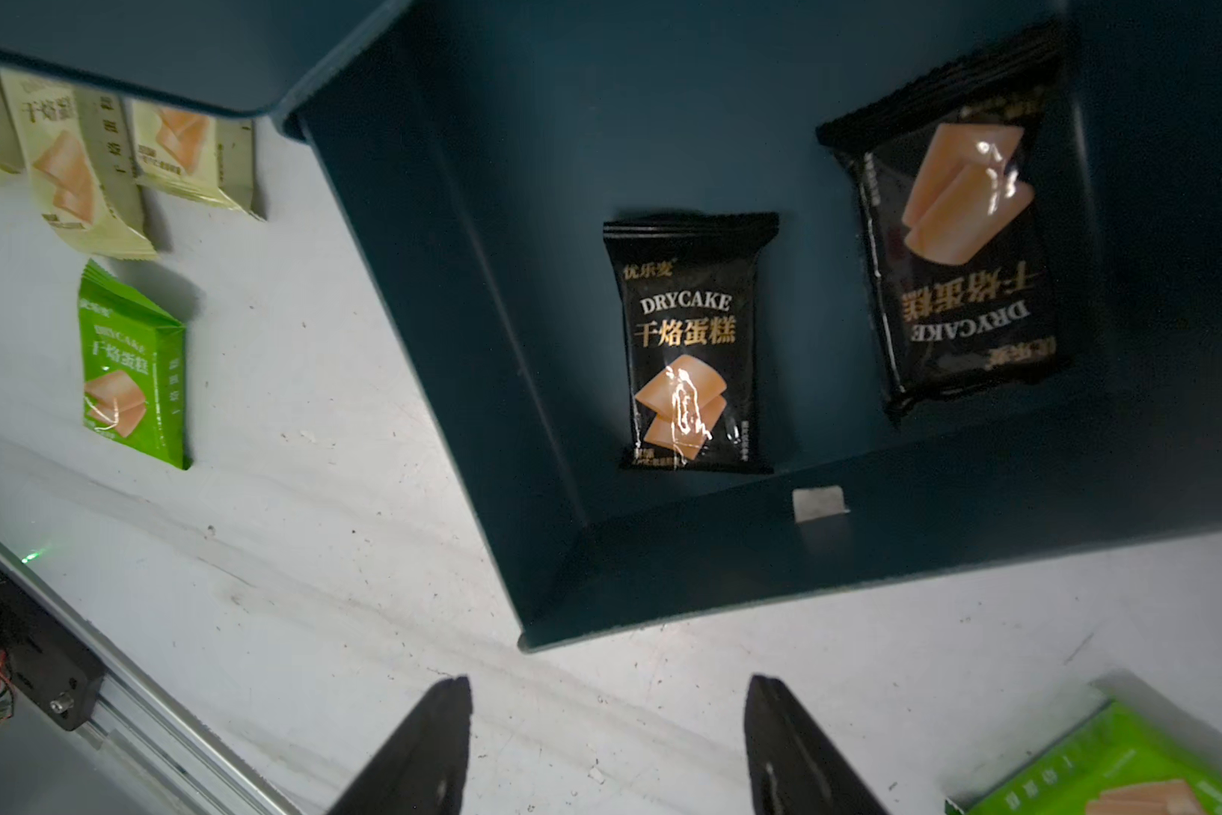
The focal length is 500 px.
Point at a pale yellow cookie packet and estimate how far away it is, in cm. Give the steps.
Pixel: (190, 150)
Edges: (134, 148), (254, 168)
Span in pixels = sqrt((254 - 134)^2 + (168 - 148)^2) = 122 px
True span ≈ 4.6 cm
Depth = focal length * true span / span in pixels = 500 * 4.6 / 122 = 18.9 cm
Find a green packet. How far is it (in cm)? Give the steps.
Pixel: (135, 371)
Edges: (83, 367), (184, 362)
Span in pixels = sqrt((184 - 83)^2 + (367 - 362)^2) = 101 px
True span ≈ 4.6 cm
Depth = focal length * true span / span in pixels = 500 * 4.6 / 101 = 22.8 cm
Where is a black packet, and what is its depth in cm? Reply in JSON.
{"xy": [683, 259], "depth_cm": 16.6}
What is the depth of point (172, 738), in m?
0.33
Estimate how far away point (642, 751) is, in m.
0.23
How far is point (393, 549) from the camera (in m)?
0.24
